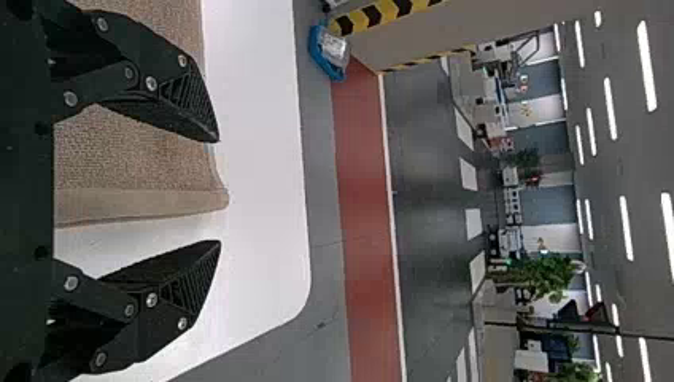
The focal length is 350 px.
Depth reading at the spot at x=558, y=236 in feet?
Answer: 43.7 ft or so.
am i right that the spot at x=251, y=112 is further from camera than the spot at x=460, y=99
Yes or no?
Answer: No
How much further from the camera does the spot at x=643, y=323 appear to be than the spot at x=221, y=167 in feet?
Answer: By about 20.2 ft.
Is the spot at x=439, y=319 further back in the scene than the spot at x=380, y=128? Yes or no?
Answer: Yes
Quick check: how far is the spot at x=380, y=128 from the spot at x=251, y=112 in feet?
Answer: I get 8.6 ft.
How far is it from the spot at x=460, y=99 over to the spot at x=558, y=236 in feet?
Answer: Close to 32.2 ft.
Estimate, in the real 3D scene, the distance from the spot at x=221, y=167 to the spot at x=643, y=323. (Unit: feet)
Answer: 28.9 ft or so.
